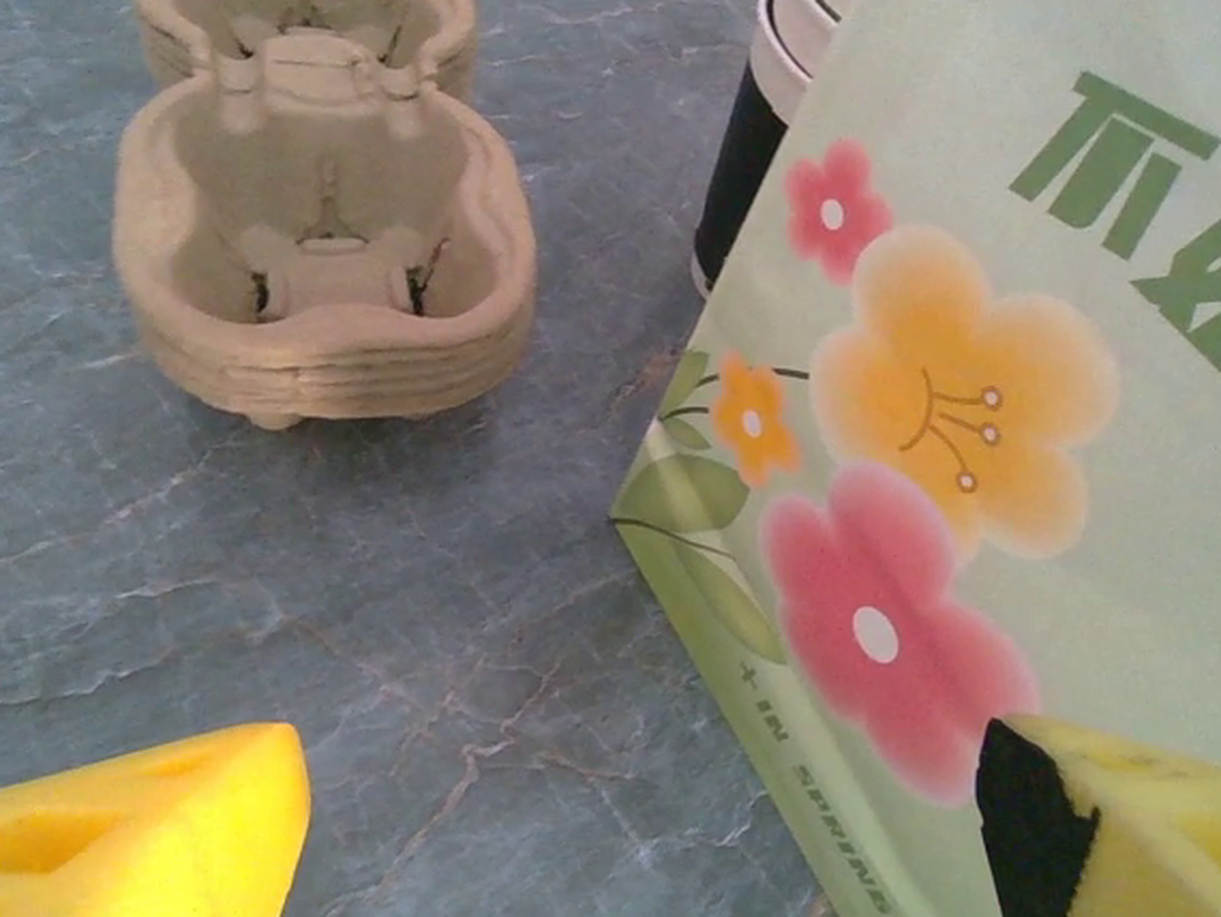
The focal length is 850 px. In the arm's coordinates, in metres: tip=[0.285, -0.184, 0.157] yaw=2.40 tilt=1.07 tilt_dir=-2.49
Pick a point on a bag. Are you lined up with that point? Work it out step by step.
Bag: pixel (975, 465)
Where the gripper would land if lowered straight down: (470, 900)
Offset right in the image ≈ 0.059 m
Offset up in the image ≈ 0.053 m
Image right, in the arm's axes = (cos(yaw), sin(yaw)) = (cos(2.40), sin(2.40)) = (-0.737, 0.675)
Image up, in the arm's axes = (-sin(yaw), cos(yaw)) = (-0.675, -0.737)
Move = offset right × image right + offset up × image up = 0.059 × (-0.737, 0.675) + 0.053 × (-0.675, -0.737) = (-0.079, 0.001) m
Target = tip + move = (0.285, -0.184) + (-0.079, 0.001) = (0.206, -0.183) m
Length of the move = √((-0.079)² + 0.001²) = 0.079 m
Lined up (within 0.02 m)? 0.079 ≥ 0.02, so no
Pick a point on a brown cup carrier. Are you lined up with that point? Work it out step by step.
Brown cup carrier: pixel (324, 245)
Where the gripper would land if lowered straight down: (470, 900)
Offset right in the image ≈ -0.069 m
Offset up in the image ≈ 0.178 m
Image right, in the arm's axes = (cos(yaw), sin(yaw)) = (cos(2.40), sin(2.40)) = (-0.737, 0.675)
Image up, in the arm's axes = (-sin(yaw), cos(yaw)) = (-0.675, -0.737)
Move = offset right × image right + offset up × image up = -0.069 × (-0.737, 0.675) + 0.178 × (-0.675, -0.737) = (-0.069, -0.178) m
Target = tip + move = (0.285, -0.184) + (-0.069, -0.178) = (0.216, -0.362) m
Length of the move = √((-0.069)² + (-0.178)²) = 0.191 m
Lined up (within 0.02 m)? 0.191 ≥ 0.02, so no
